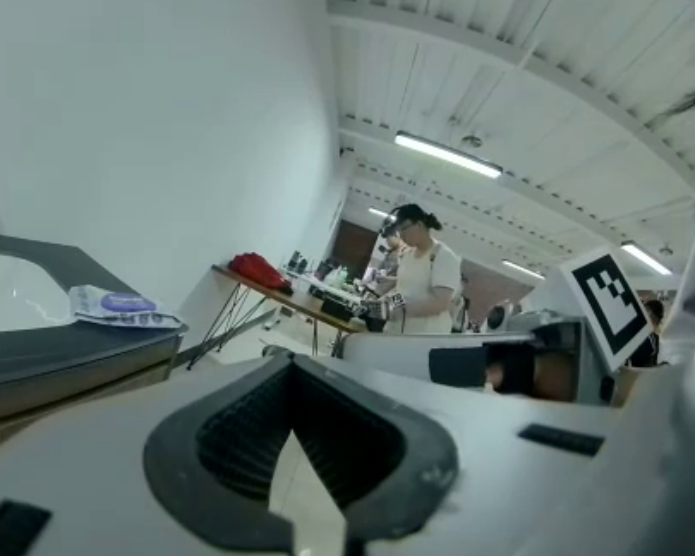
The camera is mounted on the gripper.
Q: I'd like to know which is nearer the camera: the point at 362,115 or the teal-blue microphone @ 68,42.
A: I'd need a view that shows the teal-blue microphone, and this one doesn't.
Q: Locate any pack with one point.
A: 122,306
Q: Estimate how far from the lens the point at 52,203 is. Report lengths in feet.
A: Its depth is about 1.2 feet.
